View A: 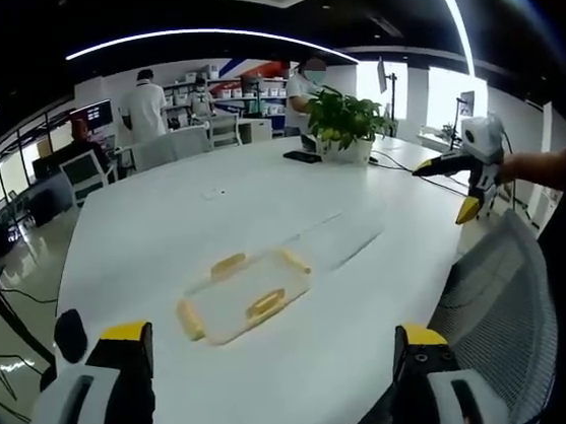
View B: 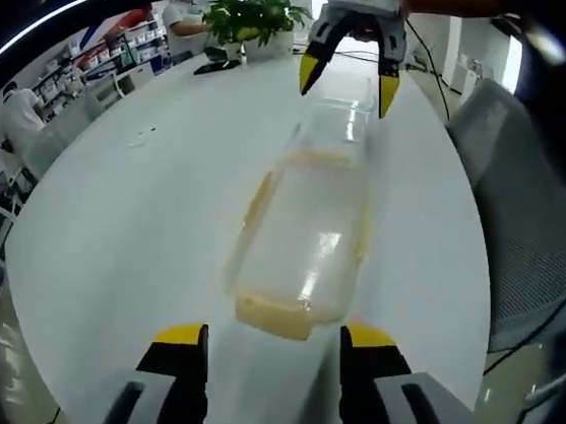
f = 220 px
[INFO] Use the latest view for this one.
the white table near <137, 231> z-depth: 21 cm.
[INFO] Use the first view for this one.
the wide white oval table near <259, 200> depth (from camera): 56 cm.
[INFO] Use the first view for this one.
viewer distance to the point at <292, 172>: 76 cm.
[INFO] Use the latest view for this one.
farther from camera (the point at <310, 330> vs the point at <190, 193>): The point at <190, 193>.
